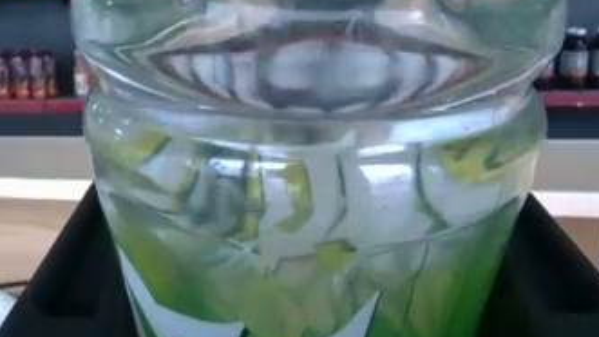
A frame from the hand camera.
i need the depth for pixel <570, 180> About 460 millimetres
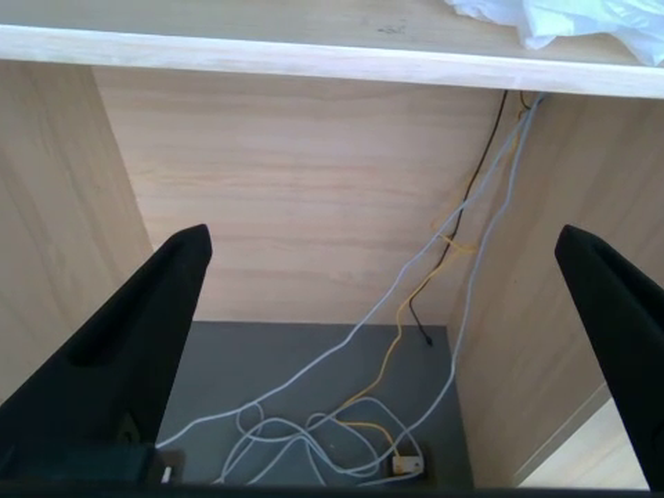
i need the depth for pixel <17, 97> About 643 millimetres
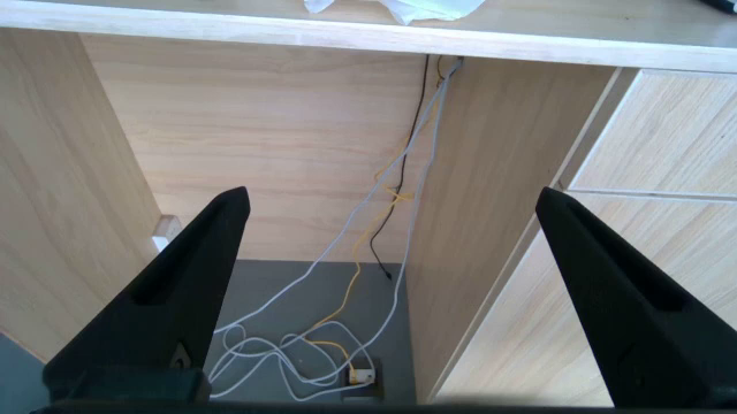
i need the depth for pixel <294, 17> About 246 millimetres
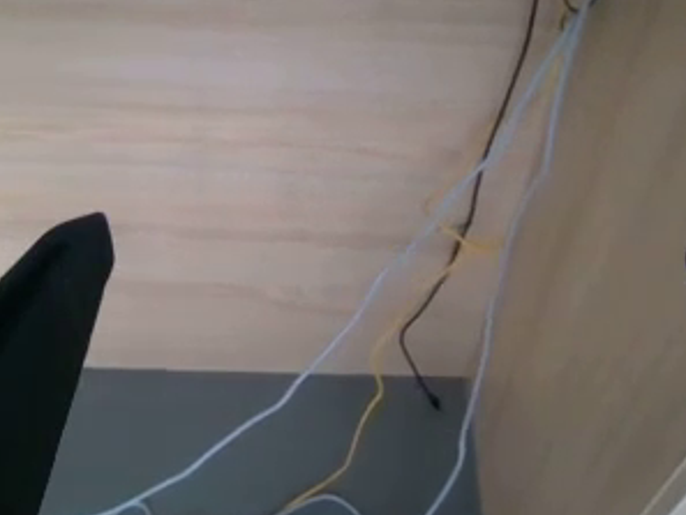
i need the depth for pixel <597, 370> About 760 millimetres
